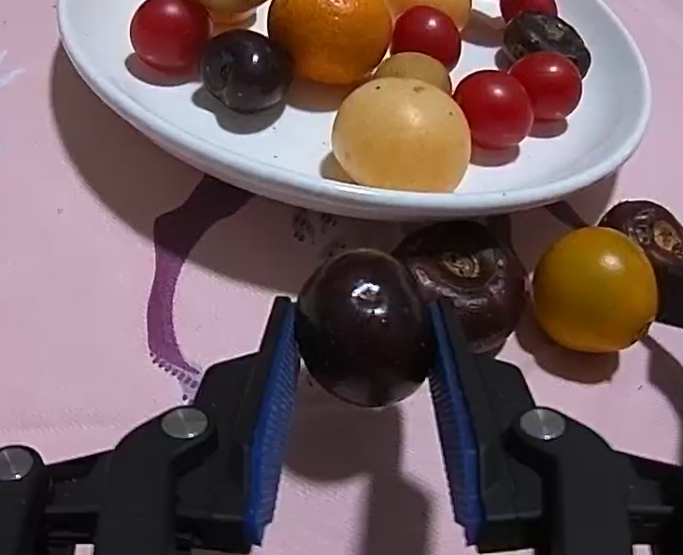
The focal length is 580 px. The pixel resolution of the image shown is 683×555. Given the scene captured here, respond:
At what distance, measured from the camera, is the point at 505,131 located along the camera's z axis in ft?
0.63

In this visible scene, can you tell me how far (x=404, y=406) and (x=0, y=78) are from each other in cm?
20.3

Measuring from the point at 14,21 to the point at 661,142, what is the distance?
1.056 ft

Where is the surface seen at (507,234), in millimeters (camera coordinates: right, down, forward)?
(58, -14, 195)

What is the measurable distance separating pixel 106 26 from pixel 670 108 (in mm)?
282

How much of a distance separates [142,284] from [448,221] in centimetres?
9.3

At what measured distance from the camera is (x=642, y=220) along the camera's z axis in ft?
0.59

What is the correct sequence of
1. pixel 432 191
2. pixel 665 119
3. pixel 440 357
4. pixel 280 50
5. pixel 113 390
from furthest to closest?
pixel 665 119 > pixel 280 50 > pixel 432 191 > pixel 113 390 > pixel 440 357

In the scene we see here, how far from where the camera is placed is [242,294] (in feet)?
0.55

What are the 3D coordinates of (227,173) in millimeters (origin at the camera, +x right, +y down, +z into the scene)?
(-30, -27, 147)

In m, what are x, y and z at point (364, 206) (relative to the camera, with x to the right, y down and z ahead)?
(0.006, -0.018, 0.146)

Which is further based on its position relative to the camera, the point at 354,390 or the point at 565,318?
the point at 565,318

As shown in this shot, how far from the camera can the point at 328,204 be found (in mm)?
148

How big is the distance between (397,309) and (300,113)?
116mm

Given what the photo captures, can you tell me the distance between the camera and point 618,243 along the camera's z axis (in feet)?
0.49

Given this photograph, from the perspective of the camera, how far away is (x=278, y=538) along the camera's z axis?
0.13 metres

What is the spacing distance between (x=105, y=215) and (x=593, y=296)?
150mm

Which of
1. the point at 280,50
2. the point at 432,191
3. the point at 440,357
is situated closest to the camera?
the point at 440,357

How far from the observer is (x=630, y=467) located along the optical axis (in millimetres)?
76

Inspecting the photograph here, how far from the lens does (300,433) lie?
5.74 inches

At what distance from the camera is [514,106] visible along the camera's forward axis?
0.621ft

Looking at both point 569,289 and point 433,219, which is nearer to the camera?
point 569,289

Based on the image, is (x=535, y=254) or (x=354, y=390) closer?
(x=354, y=390)
